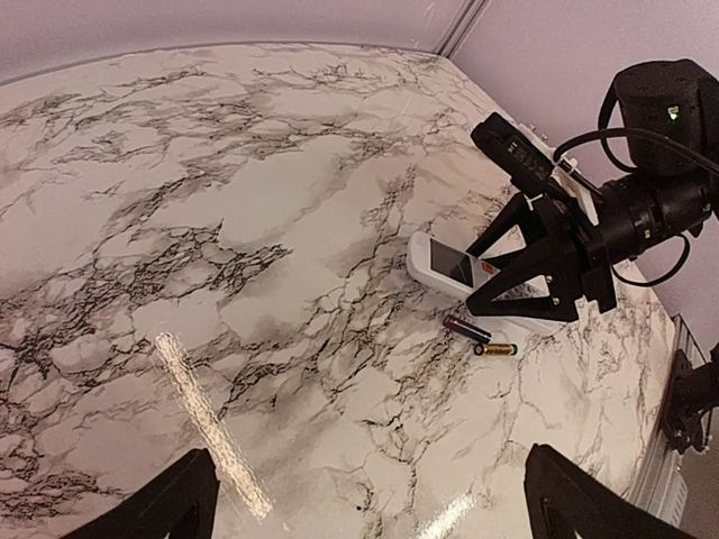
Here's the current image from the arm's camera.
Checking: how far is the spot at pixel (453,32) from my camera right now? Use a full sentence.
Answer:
In camera coordinates, the spot at pixel (453,32) has a depth of 67.6 centimeters.
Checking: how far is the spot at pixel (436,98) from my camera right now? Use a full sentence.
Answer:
In camera coordinates, the spot at pixel (436,98) has a depth of 54.0 centimeters.
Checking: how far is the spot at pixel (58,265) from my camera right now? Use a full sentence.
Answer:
In camera coordinates, the spot at pixel (58,265) has a depth of 19.6 centimeters.
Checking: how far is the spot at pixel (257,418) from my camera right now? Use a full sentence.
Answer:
In camera coordinates, the spot at pixel (257,418) has a depth of 20.7 centimeters.
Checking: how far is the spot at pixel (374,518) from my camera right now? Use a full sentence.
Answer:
In camera coordinates, the spot at pixel (374,518) has a depth of 20.0 centimeters.
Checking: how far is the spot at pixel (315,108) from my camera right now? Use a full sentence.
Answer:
In camera coordinates, the spot at pixel (315,108) has a depth of 39.3 centimeters.
